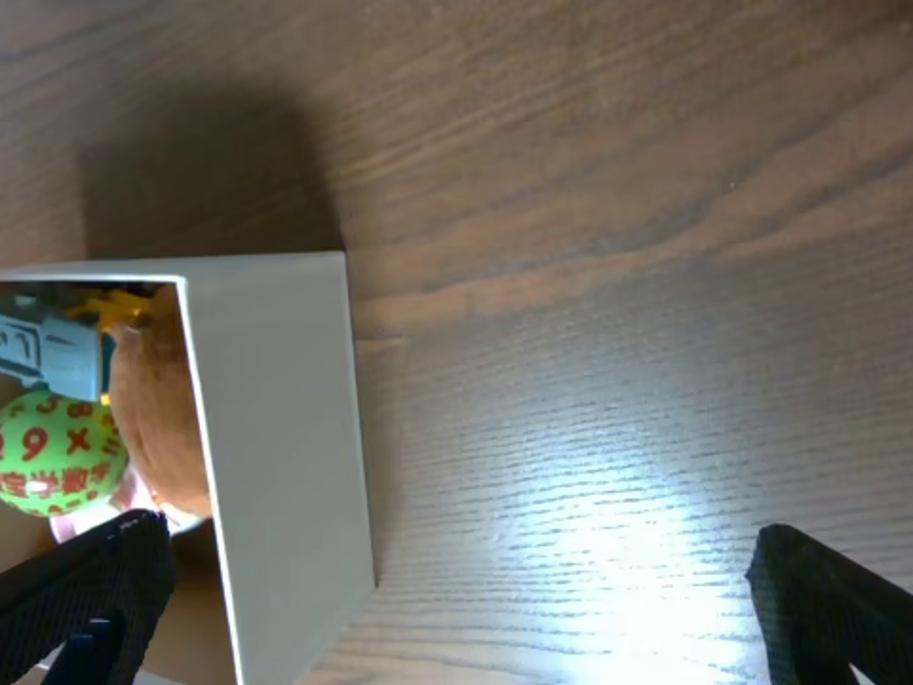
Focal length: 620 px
Depth-wise, along the approach, the green numbered ball at 54,457 lies in front of the fingers by 16.7cm.
To grasp the green numbered ball at 54,457, the jaws have to slide left.
